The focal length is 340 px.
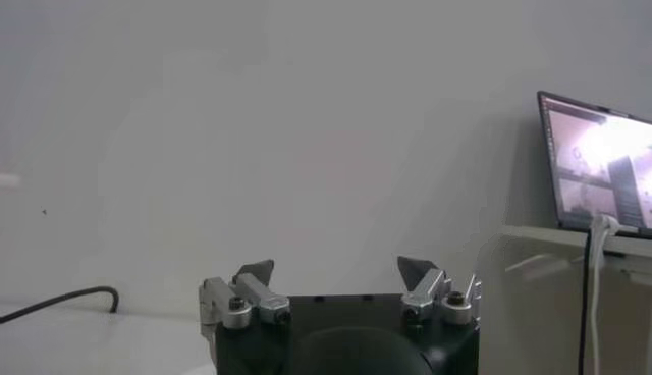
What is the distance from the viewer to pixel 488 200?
637 millimetres

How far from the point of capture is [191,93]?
1.724 ft

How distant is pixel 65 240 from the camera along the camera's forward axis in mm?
484

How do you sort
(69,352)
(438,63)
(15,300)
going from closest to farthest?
(69,352)
(15,300)
(438,63)

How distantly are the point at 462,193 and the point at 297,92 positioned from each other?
1.149 ft

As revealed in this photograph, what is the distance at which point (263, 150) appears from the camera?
0.548m

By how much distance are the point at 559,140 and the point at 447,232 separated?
0.254m

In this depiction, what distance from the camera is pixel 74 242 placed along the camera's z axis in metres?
0.487

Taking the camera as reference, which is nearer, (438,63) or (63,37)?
(63,37)

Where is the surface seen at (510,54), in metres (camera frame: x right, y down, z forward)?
(0.358, -0.273, 0.653)

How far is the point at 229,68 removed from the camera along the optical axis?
53.8cm

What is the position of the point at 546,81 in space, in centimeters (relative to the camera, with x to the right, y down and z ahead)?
(44.1, -22.8, 67.3)

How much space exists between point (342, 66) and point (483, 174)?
1.086 feet

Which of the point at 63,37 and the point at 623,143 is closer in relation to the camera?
the point at 63,37

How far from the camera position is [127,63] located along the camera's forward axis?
50.7cm

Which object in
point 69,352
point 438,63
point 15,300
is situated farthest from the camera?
point 438,63

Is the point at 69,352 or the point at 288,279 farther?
the point at 288,279

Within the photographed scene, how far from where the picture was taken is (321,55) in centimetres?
57.1

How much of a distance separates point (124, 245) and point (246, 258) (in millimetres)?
180

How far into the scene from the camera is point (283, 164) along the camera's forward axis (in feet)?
1.819

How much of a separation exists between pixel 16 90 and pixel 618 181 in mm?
974

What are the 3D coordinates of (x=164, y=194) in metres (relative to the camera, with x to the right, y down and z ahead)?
(-0.252, 0.001, 0.514)

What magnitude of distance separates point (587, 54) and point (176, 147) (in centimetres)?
82.7
